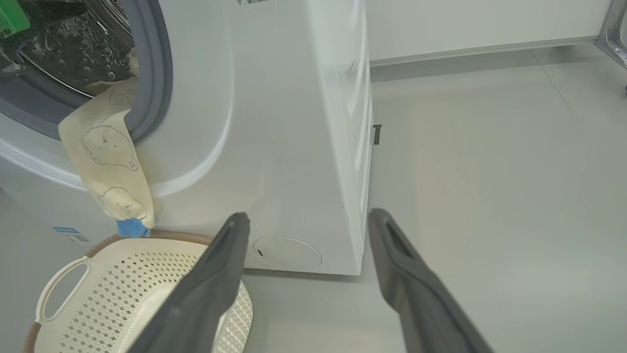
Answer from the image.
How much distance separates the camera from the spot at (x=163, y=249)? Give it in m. 0.501 metres.
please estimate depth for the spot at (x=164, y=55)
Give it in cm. 28.9 centimetres or so.
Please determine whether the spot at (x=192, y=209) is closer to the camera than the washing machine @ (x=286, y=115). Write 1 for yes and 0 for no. 0
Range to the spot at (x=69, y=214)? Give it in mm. Estimated at 509 millimetres.
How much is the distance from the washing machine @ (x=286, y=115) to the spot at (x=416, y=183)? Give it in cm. About 45.3 centimetres apart.
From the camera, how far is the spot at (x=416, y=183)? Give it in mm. That's 657 millimetres.
